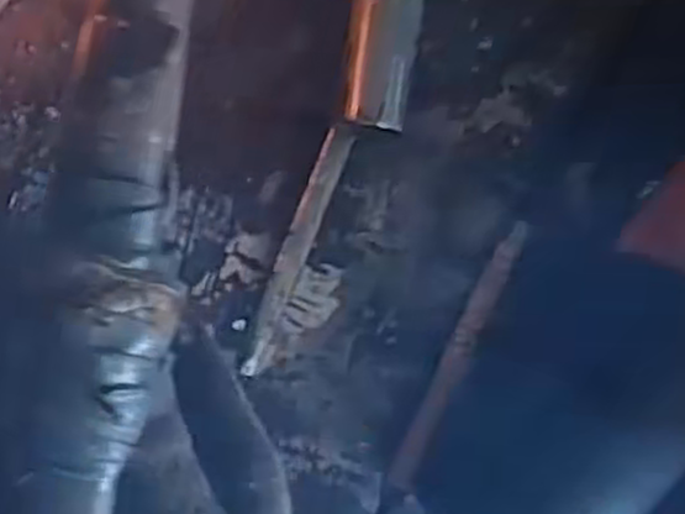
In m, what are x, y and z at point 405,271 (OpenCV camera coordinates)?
(0.020, 0.005, 0.367)

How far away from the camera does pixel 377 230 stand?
36.4cm

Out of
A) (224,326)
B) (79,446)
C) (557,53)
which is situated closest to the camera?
(79,446)

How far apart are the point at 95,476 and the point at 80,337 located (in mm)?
33

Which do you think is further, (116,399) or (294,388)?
(294,388)

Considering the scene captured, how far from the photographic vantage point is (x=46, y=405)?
0.667ft

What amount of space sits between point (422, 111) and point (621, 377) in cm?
11.3

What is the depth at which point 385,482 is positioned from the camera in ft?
1.158

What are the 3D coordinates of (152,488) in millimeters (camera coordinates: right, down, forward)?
(-49, 59, 245)

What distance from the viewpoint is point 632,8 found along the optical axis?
0.389 meters

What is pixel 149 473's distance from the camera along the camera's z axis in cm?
24.5

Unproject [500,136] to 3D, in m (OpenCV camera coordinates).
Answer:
(0.055, -0.045, 0.378)

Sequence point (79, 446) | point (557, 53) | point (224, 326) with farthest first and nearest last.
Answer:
point (557, 53) > point (224, 326) > point (79, 446)

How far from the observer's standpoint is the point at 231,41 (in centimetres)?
34.9

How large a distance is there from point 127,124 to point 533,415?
0.631 ft

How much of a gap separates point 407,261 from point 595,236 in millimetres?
64

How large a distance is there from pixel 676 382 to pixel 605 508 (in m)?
0.045

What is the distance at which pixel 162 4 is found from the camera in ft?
0.773

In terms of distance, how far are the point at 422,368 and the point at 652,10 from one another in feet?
0.523

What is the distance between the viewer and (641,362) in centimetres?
33.7

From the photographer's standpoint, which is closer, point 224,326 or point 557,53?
point 224,326

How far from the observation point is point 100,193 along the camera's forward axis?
0.662ft
